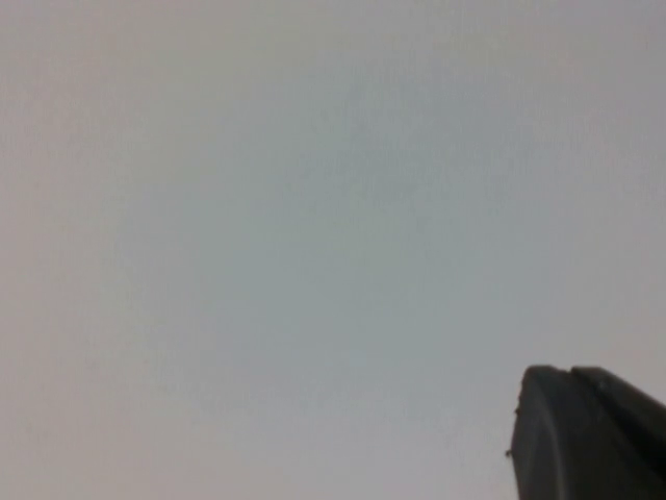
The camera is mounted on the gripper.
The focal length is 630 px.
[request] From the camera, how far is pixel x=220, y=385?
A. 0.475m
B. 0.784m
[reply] A.
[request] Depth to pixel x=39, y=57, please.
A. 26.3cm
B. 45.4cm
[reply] B.
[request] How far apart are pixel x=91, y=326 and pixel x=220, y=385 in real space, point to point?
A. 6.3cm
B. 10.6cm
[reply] B.
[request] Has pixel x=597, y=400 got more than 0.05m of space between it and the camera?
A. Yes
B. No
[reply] A.
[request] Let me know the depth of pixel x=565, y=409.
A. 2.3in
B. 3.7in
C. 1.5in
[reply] B.
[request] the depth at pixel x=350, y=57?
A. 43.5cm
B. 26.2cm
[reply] A.
